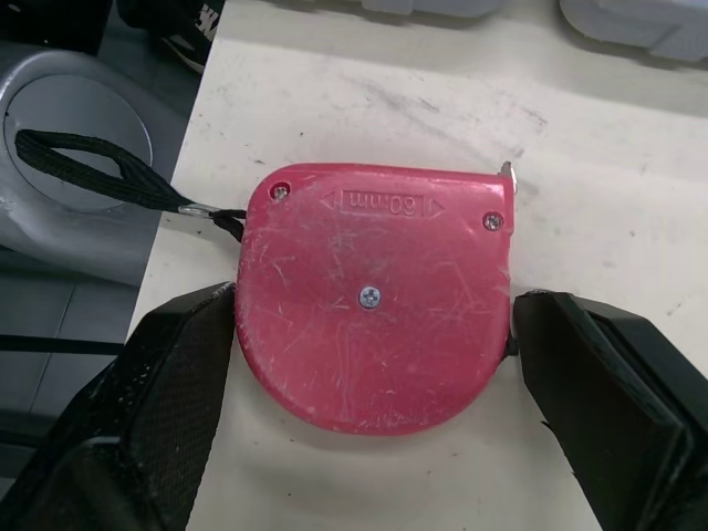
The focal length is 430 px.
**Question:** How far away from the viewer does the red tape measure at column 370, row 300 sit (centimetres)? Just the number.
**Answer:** 8.6

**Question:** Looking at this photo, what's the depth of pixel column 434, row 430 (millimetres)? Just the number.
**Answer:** 99

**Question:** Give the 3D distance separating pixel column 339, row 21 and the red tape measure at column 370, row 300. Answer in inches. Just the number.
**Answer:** 3.2

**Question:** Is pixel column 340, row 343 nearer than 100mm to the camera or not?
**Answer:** yes

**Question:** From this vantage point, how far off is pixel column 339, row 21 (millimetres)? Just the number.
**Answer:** 119

